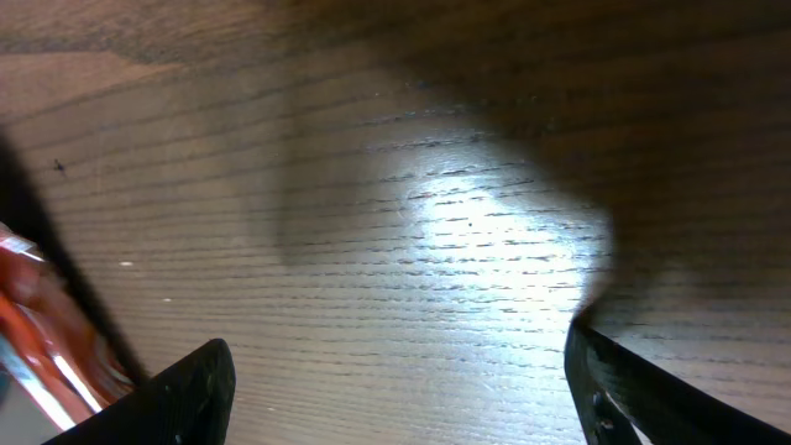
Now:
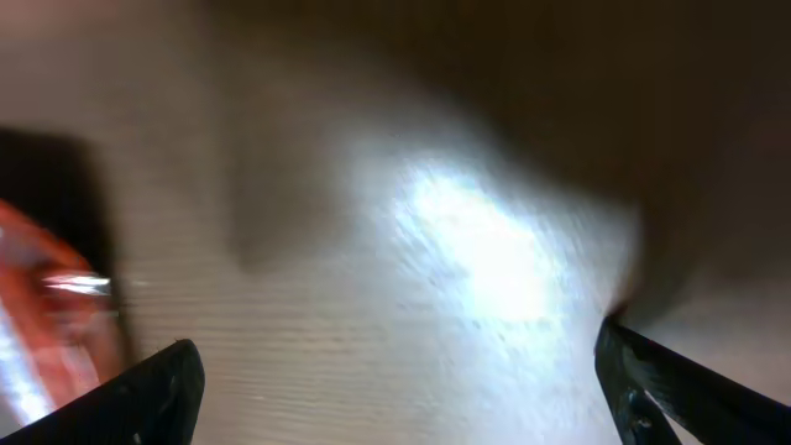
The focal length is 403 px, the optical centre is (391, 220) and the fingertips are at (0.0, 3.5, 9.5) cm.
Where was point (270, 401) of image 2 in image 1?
[280, 412]
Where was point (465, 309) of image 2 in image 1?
[459, 316]
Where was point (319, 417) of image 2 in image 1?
[326, 426]
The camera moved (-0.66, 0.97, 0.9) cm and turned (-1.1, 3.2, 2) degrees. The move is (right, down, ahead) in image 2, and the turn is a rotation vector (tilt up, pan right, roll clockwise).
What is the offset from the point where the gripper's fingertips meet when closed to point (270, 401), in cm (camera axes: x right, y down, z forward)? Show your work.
Same point in image 1: (280, 412)
Lens distortion: small
With the camera's turn undone = (280, 412) rotated by (1.1, -3.2, -2) degrees = (263, 410)
Disparity in y = 410 - 401 = 9 px, too small to triangulate
Depth ~ 14.8 cm
Right of the camera = (x - centre x) * depth / focal length = (270 - 391) * 14.8 / 403 = -4.4 cm
Down from the camera = (y - centre y) * depth / focal length = (401 - 220) * 14.8 / 403 = 6.6 cm
From the fingertips = (right, down, depth) - fingertips = (-4.4, 6.6, 14.8) - (0.0, 3.5, 9.5) = (-4.4, 3.1, 5.3) cm
If I closed now, would that point be between the fingertips? no
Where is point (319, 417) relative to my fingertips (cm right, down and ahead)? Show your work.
Same point in image 1: (326, 426)
Lens distortion: small
With the camera's turn undone = (326, 426) rotated by (1.1, -3.2, -2) degrees = (311, 421)
Disparity in x = 311 - 319 = -8 px, too small to triangulate
Depth ~ 14.5 cm
Right of the camera = (x - centre x) * depth / focal length = (319 - 391) * 14.5 / 403 = -2.6 cm
Down from the camera = (y - centre y) * depth / focal length = (417 - 220) * 14.5 / 403 = 7.1 cm
From the fingertips = (right, down, depth) - fingertips = (-2.6, 7.1, 14.5) - (0.0, 3.5, 9.5) = (-2.6, 3.6, 5.0) cm
If I closed now, would that point be between the fingertips? no
